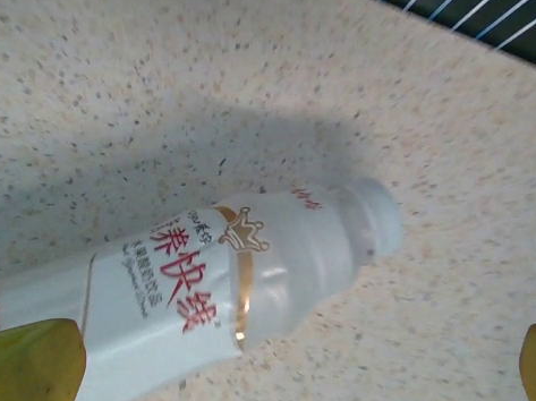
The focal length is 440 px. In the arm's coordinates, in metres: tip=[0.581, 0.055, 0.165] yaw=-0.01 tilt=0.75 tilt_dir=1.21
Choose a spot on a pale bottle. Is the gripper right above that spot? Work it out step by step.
Pale bottle: at (193, 292)
Where the gripper would land: (239, 318)
Gap right in the picture ≈ -0.018 m
Gap up in the picture ≈ 0.009 m
Picture right, in the arm's axes = (cos(yaw), sin(yaw)) = (cos(-0.01), sin(-0.01)) = (1.000, -0.010)
Picture up, in the arm's axes = (-sin(yaw), cos(yaw)) = (0.010, 1.000)
Move = gap right × picture right + gap up × picture up = -0.018 × (1.000, -0.010) + 0.009 × (0.010, 1.000) = (-0.018, 0.009) m
New position = tip + move = (0.581, 0.055) + (-0.018, 0.009) = (0.563, 0.064) m
Length of the move = √((-0.018)² + 0.009²) = 0.02012 m
Lined up (within 0.02 m)? 0.02012 ≥ 0.02, so no
